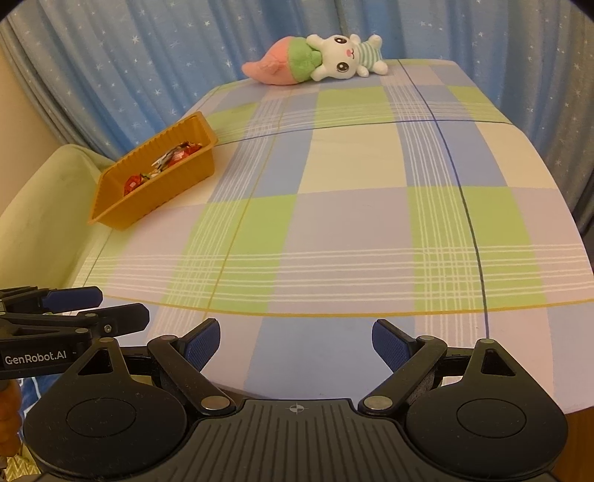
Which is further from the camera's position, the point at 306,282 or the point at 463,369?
the point at 306,282

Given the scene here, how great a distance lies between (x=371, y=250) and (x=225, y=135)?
42.2 centimetres

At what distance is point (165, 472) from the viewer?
0.034 m

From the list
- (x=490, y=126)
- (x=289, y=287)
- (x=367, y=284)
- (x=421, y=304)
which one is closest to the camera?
(x=421, y=304)

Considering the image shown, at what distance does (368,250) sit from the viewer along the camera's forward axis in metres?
0.292

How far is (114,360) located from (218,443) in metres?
0.045

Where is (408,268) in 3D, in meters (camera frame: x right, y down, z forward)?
(0.114, 0.012, 0.266)

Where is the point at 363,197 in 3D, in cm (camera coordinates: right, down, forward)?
(8.5, -7.5, 33.8)

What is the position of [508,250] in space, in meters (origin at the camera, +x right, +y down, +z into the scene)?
(0.233, -0.007, 0.239)

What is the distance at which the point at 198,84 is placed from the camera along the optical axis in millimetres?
866

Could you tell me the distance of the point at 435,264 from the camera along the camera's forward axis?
259mm

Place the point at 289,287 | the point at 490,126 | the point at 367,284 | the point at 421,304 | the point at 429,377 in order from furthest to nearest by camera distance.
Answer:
the point at 490,126 → the point at 289,287 → the point at 367,284 → the point at 421,304 → the point at 429,377

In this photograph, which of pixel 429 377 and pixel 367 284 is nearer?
pixel 429 377

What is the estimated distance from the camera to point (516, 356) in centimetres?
18.1

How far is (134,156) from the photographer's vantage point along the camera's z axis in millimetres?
512

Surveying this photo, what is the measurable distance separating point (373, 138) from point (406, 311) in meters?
0.291

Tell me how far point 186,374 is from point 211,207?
14.55 inches

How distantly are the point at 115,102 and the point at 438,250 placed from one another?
1.376m

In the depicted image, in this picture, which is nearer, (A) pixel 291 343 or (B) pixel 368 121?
(A) pixel 291 343

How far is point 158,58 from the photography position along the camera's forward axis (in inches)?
29.81

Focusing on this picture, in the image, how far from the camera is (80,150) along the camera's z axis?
3.368 feet

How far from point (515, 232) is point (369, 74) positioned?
541mm

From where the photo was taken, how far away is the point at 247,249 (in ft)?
1.109
